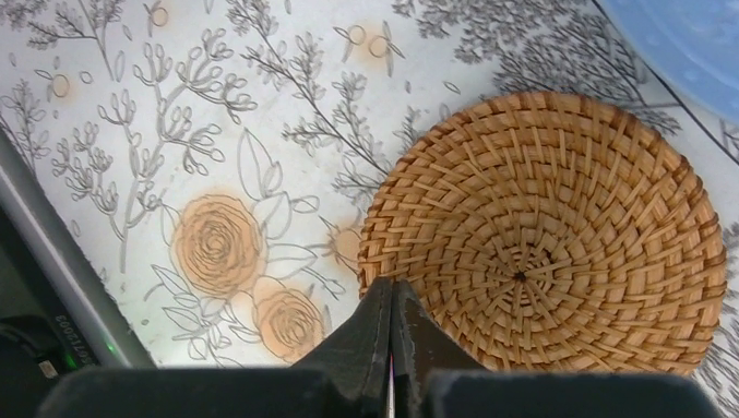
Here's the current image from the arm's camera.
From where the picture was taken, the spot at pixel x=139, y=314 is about 0.19 meters away.
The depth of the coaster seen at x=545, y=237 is 0.13 meters.
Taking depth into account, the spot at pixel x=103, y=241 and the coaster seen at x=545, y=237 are 0.17 meters apart.
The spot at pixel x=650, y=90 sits 0.13 meters from the camera.
